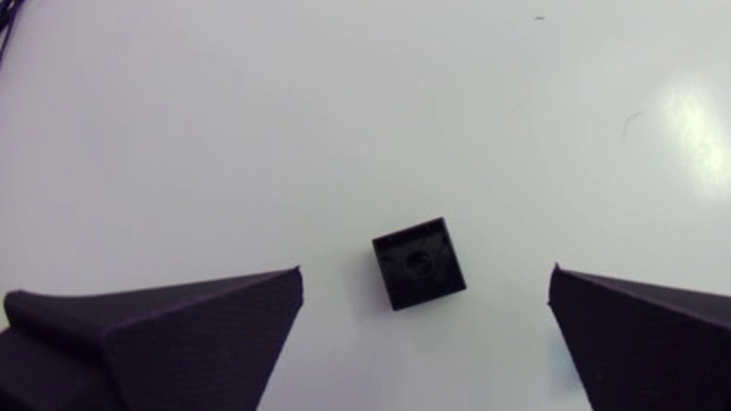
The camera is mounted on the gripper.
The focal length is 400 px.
<question>For a 2 centimetres opening, is the small black square plastic brick at pixel x=415, y=252 narrow enough? Answer yes or no.</question>
<answer>No</answer>
